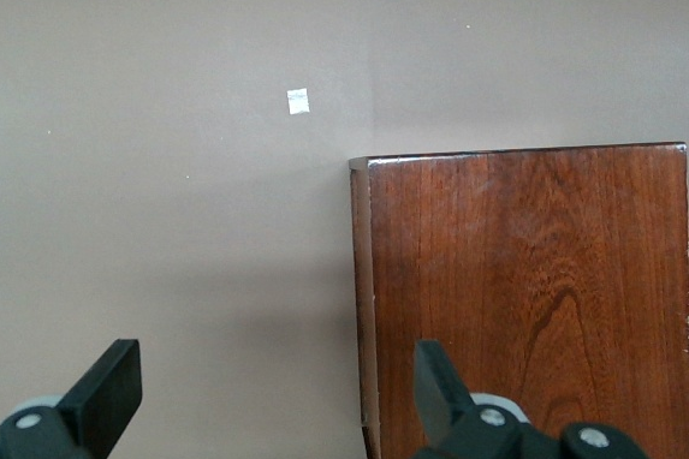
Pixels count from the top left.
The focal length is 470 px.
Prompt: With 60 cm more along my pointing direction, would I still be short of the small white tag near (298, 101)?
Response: No

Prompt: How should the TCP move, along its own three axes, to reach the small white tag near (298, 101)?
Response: 0.2 cm to the left, then 12.3 cm up, then 42.4 cm forward

